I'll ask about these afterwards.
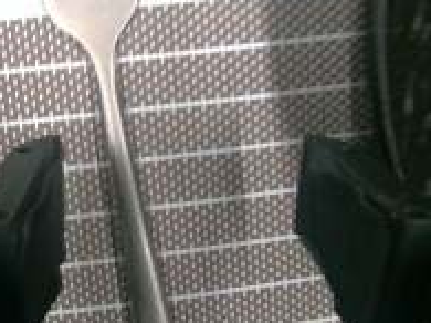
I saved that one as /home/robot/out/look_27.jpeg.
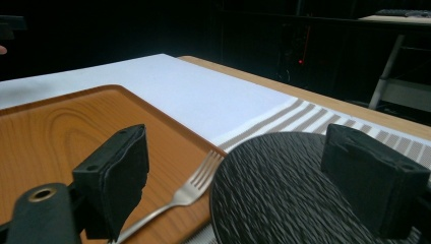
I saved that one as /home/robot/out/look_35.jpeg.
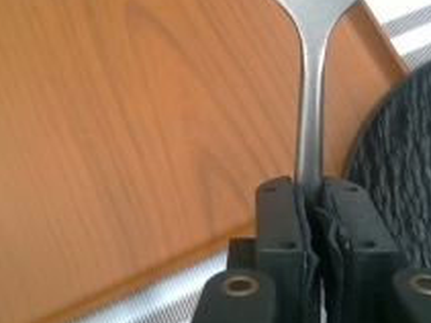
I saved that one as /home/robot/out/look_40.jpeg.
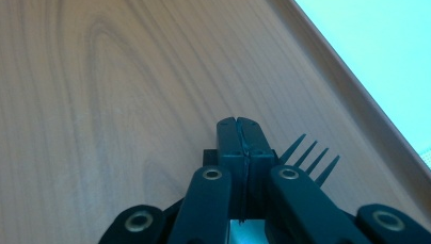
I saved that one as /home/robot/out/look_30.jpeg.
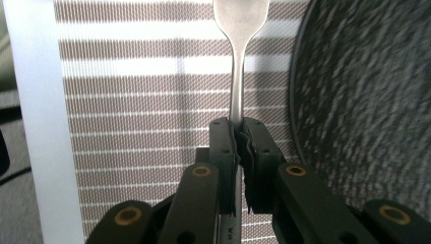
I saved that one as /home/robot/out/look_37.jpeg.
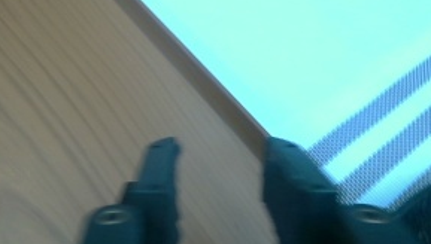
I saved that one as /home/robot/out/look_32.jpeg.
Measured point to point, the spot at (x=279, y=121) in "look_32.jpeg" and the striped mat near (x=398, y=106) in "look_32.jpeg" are 7.1cm apart.
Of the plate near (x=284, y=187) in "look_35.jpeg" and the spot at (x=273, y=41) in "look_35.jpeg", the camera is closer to the plate near (x=284, y=187) in "look_35.jpeg".
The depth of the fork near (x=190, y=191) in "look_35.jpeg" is 22.4cm.
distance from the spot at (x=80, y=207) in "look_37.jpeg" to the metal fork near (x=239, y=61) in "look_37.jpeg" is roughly 15.2cm
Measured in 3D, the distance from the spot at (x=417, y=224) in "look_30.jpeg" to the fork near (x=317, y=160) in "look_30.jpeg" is 6.8cm.
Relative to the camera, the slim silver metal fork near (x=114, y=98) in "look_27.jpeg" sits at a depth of 11.6cm.
